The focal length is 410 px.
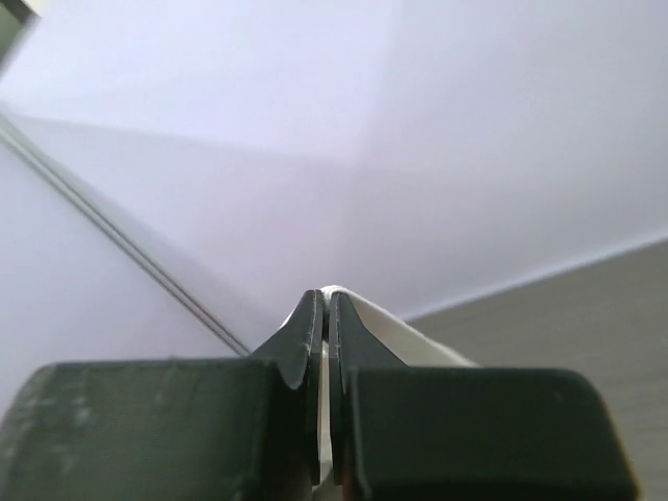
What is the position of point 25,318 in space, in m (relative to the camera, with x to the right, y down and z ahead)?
(-0.624, 0.139, 0.814)

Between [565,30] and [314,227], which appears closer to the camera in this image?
[565,30]

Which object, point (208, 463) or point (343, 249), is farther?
point (343, 249)

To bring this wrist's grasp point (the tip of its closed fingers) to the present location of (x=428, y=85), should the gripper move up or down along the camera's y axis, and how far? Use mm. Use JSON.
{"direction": "up", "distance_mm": 284}

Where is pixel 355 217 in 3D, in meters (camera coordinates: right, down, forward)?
(0.041, -0.067, 0.845)

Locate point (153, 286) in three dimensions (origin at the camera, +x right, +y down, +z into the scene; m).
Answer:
(-0.476, 0.096, 1.066)

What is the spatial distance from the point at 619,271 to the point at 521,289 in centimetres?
16.9

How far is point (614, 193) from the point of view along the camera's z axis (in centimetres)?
69.2

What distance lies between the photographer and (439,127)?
694mm

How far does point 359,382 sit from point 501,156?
0.74 meters

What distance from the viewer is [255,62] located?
0.70m

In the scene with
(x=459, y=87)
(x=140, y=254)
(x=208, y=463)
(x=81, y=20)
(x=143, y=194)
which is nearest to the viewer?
(x=208, y=463)

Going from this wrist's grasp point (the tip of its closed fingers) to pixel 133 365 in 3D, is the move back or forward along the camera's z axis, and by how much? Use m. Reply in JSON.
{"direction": "back", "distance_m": 0.114}

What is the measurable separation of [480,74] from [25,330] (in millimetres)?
965

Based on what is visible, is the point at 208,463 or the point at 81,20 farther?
the point at 81,20

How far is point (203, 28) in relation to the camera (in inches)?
26.98

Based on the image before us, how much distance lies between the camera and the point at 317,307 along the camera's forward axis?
121mm

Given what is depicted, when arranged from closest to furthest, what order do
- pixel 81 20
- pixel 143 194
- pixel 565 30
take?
pixel 565 30 < pixel 81 20 < pixel 143 194

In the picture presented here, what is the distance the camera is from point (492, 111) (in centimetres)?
65.8

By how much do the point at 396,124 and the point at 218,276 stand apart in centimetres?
60.4

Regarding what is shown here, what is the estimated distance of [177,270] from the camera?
1.08m

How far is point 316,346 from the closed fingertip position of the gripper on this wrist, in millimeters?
58

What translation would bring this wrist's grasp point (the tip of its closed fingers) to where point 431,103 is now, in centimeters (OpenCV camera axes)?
(16.2, -26.0, 52.4)

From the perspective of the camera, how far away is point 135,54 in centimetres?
74.1

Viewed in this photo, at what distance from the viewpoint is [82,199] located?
38.61 inches

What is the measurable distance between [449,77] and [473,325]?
1.534 ft

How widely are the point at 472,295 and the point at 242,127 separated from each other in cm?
59.1
